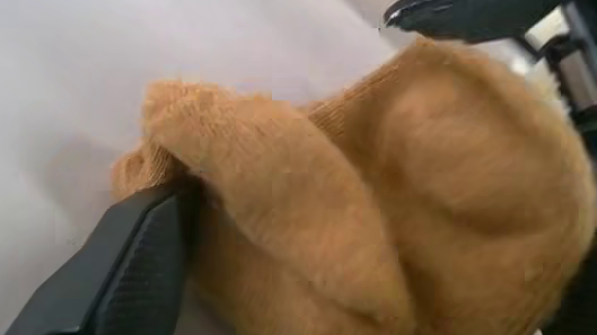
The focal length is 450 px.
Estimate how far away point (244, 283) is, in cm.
9.1
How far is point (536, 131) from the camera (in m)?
0.068
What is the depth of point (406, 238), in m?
0.082
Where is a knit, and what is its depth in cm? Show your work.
Position in the image: (400, 225)
Edges: (230, 321), (509, 71)
Apparent size = √((509 - 230)² + (321 - 71)²) = 375 px
True size ≈ 7.2 cm
Distance from the camera = focal length × true size / apparent size = 450 × 7.2 / 375 = 8.6 cm
